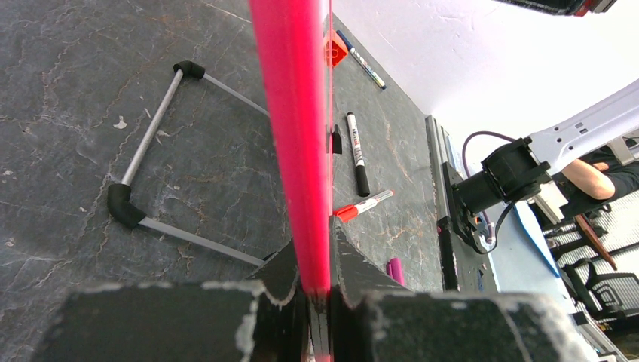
How close are the fingertips to the marker pen at pixel x=349, y=211, distance-wise? I need it in inches. -> Around 6.8 inches.
